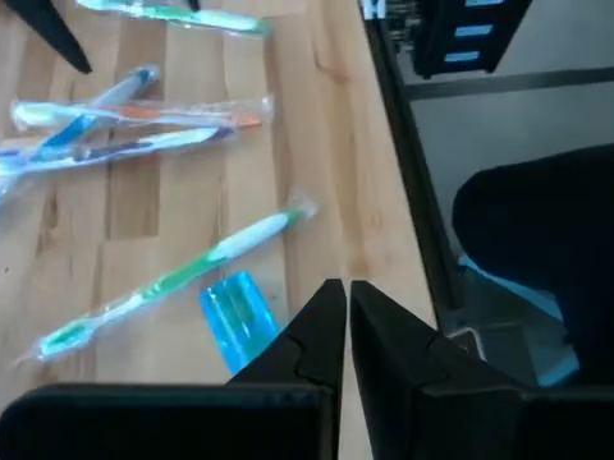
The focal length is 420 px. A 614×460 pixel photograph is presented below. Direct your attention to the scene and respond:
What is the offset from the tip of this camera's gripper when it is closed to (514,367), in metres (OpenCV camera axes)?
(0.093, 0.048, 0.095)

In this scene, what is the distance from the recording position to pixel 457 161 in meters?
1.31

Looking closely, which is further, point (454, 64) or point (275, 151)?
point (454, 64)

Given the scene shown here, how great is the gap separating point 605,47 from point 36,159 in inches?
74.81

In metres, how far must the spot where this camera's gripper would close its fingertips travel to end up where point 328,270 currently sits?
0.17

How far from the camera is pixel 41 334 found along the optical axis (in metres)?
0.27

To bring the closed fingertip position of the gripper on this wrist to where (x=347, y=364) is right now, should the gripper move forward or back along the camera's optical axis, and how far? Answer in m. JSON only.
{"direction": "forward", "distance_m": 0.146}

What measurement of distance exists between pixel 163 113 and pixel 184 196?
7.7 cm

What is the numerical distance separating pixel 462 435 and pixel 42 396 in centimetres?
4.2

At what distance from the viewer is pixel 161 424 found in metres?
0.04

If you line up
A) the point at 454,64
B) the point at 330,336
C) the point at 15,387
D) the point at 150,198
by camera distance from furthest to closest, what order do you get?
the point at 454,64 > the point at 150,198 > the point at 15,387 > the point at 330,336

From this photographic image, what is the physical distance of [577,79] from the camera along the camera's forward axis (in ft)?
4.80

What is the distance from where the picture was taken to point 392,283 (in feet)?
0.92

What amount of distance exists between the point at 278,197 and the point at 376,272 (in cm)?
9.1

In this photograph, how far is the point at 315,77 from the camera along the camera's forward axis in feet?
1.17

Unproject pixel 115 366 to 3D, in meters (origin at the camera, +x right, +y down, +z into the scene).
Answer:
(-0.121, 0.086, 0.259)

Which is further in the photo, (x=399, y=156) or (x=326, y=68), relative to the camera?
(x=326, y=68)

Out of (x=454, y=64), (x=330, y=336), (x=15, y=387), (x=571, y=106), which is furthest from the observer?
(x=571, y=106)

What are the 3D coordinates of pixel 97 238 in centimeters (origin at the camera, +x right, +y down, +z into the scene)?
(-15.0, 0.6, 29.6)

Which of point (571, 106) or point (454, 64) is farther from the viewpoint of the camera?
point (571, 106)

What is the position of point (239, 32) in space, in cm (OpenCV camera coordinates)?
(-6.2, -18.2, 38.1)

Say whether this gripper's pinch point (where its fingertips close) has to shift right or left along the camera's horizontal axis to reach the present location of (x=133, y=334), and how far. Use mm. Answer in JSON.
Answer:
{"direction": "left", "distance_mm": 122}

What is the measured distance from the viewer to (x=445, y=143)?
1346mm

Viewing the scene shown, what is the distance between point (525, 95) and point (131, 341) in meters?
1.55

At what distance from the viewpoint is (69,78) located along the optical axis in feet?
1.18

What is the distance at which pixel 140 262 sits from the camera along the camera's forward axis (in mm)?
288

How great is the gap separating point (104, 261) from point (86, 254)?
15 mm
